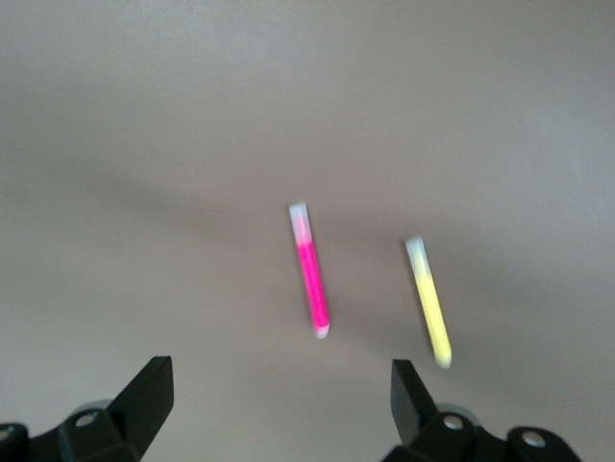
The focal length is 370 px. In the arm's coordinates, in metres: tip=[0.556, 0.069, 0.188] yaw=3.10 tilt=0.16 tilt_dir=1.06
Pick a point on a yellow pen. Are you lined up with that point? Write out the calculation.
Yellow pen: at (415, 245)
Going straight down, the gripper lands at: (310, 245)
Error right in the picture ≈ 0.095 m
Error up in the picture ≈ -0.002 m
Picture right, in the arm's axes = (cos(yaw), sin(yaw)) = (cos(3.10), sin(3.10)) = (-0.999, 0.042)
Picture up, in the arm's axes = (-sin(yaw), cos(yaw)) = (-0.042, -0.999)
Move = error right · picture right + error up · picture up = 0.095 · (-0.999, 0.042) + (-0.002) · (-0.042, -0.999) = (-0.095, 0.006) m
Goal = tip + move = (0.556, 0.069) + (-0.095, 0.006) = (0.461, 0.075) m
Length of the move = √((-0.095)² + 0.006²) = 0.095 m
Lined up (within 0.02 m)? 0.095 ≥ 0.02, so no
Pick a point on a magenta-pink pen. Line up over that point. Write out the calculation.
Magenta-pink pen: at (306, 250)
Going straight down, the gripper lands at: (310, 245)
Error right in the picture ≈ -0.005 m
Error up in the picture ≈ -0.006 m
Picture right, in the arm's axes = (cos(yaw), sin(yaw)) = (cos(3.10), sin(3.10)) = (-0.999, 0.042)
Picture up, in the arm's axes = (-sin(yaw), cos(yaw)) = (-0.042, -0.999)
Move = error right · picture right + error up · picture up = -0.005 · (-0.999, 0.042) + (-0.006) · (-0.042, -0.999) = (0.005, 0.006) m
Goal = tip + move = (0.556, 0.069) + (0.005, 0.006) = (0.561, 0.075) m
Length of the move = √(0.005² + 0.006²) = 0.008 m
Lined up before moving (within 0.02 m)? 0.008 < 0.02, so yes
